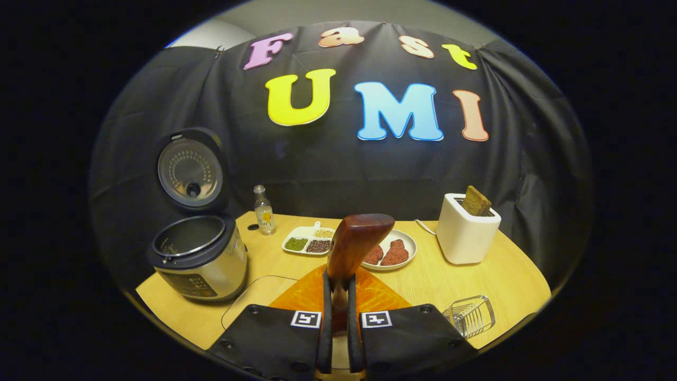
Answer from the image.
Of the two, the spot at pixel <358, 124> and the wooden spoon near <355, 244>, which one is farther back? -> spot at pixel <358, 124>
Range to the spot at pixel <302, 262>? Give it in centimeters. Roughly is fine. Just the number. -> 43
Estimate depth: the spot at pixel <260, 187>. Give it in centimeters. Roughly is fine. Just the number. -> 54
Find the depth of the spot at pixel <202, 144>. Give it in centimeters. Roughly is fine. Just the number. -> 26
Give me the range from the camera to the spot at pixel <456, 116>. Give it in centimeters. Roughly is fine. Just the number. -> 55
What's the distance from my viewpoint to the spot at pixel <427, 124>? Give it in centimeters. Roughly is fine. Just the number. -> 59
Can you tell how far the spot at pixel <334, 184> is from the camera? Give it in centimeters. Roughly is fine. Just the number. -> 72
The wooden spoon near <355, 244> to the spot at pixel <456, 116>, how far? Give it in centimeters. Roughly is fine. Just the number. -> 83
